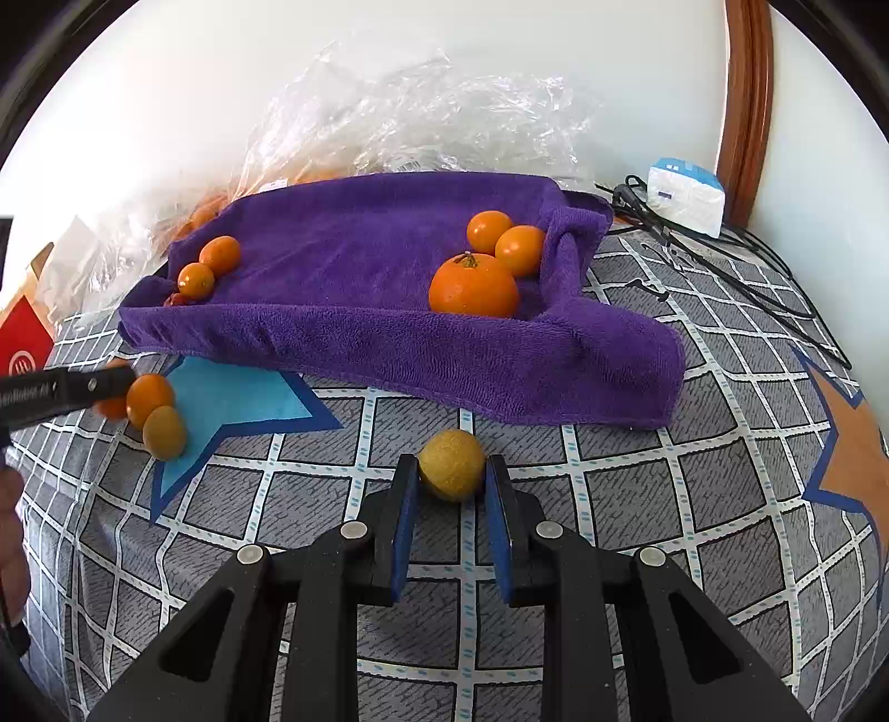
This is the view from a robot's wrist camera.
Does sliding the purple towel at pixel x=361, y=261 across to the small yellow-brown fruit at pixel x=452, y=465 bring it closer to the camera or take it farther from the camera? closer
With the gripper fingers opening to 2 inches, is the small yellow-brown fruit at pixel x=452, y=465 too wide to fit between them? no
Which vertical direction in the image is the white box at pixel x=687, y=203 from the small yellow-brown fruit at pixel x=452, y=465? Answer up or down. up
